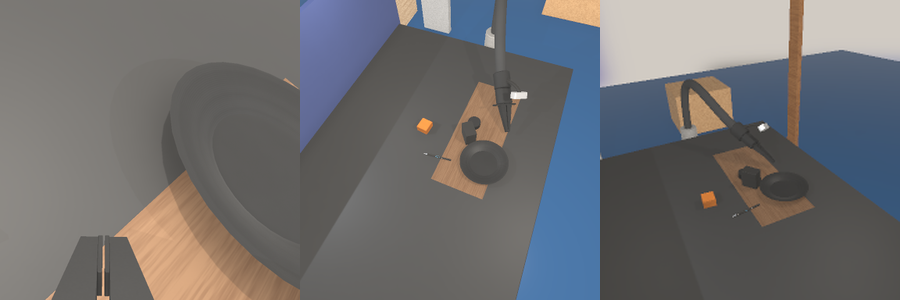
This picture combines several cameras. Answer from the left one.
1. Say whether the arm needs to shift left or right to align with the plate at (276, 175).
The answer is right.
2. In the approach direction, what's the distance between the fingertips and the plate at (276, 175)?
The plate at (276, 175): 104 mm.
